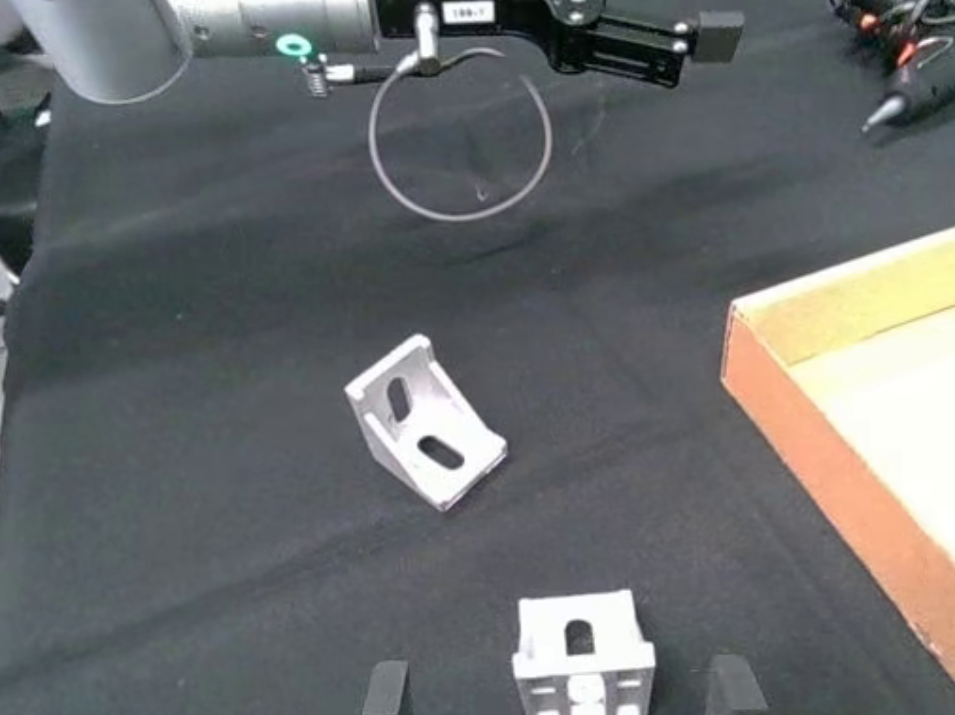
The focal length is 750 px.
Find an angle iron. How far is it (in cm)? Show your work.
Position in the image: (584, 661)
Edges: (512, 669), (655, 655)
Size in pixels = √((655 − 512)² + (669 − 655)²) = 144 px
Actual size ≈ 3.5 cm
Distance from the camera = focal length × actual size / size in pixels = 750 × 3.5 / 144 = 18.2 cm
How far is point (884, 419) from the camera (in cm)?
27.3
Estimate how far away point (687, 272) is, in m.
0.338
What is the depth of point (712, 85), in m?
0.447
